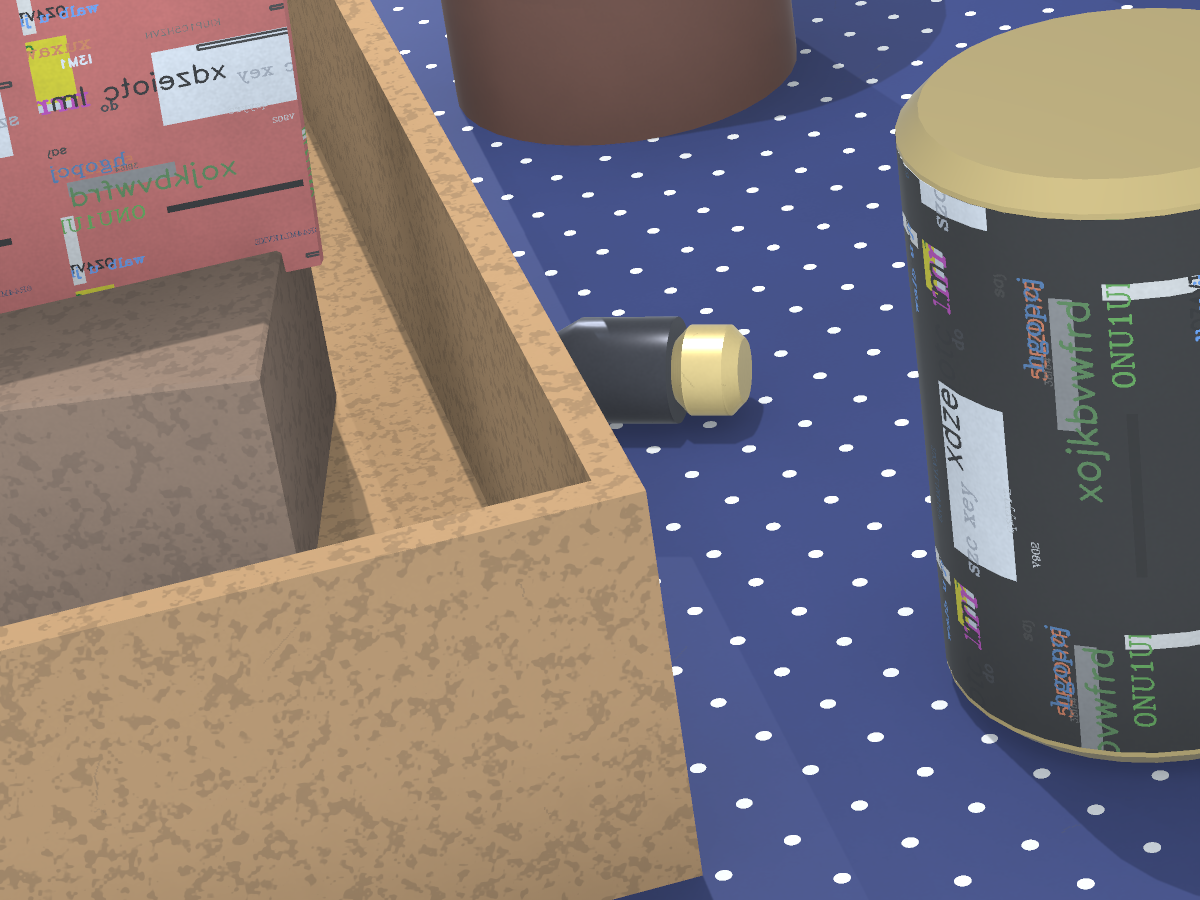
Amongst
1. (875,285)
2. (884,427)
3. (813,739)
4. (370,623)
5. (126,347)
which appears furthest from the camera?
(875,285)

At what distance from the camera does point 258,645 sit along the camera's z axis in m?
0.51

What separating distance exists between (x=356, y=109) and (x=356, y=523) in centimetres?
10.8

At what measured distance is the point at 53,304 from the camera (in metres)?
0.64

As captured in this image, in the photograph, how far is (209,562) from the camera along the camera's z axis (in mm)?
625

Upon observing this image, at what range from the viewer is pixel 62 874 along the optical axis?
1.700ft

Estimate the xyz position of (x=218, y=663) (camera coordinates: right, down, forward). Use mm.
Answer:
(-59, 33, 508)

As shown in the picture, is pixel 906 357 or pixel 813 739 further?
pixel 906 357

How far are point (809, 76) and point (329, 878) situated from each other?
0.35m

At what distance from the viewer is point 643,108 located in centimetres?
80.4

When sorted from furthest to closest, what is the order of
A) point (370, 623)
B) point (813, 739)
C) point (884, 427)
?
1. point (884, 427)
2. point (813, 739)
3. point (370, 623)

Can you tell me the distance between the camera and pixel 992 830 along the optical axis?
0.55 metres

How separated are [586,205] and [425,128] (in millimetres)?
139

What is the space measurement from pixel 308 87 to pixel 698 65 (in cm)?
9.7

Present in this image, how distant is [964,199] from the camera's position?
0.52 meters

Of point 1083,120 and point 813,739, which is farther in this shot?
point 813,739

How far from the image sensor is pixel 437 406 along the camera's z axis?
0.70 metres

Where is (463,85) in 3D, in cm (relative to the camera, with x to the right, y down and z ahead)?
(-3.4, -9.2, 82.9)

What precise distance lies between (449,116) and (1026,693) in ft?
1.06

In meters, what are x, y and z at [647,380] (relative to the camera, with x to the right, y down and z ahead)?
(0.010, -0.014, 0.671)

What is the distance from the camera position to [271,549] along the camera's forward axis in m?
0.62

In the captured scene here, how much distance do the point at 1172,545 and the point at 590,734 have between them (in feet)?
0.32

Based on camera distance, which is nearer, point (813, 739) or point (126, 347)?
point (813, 739)
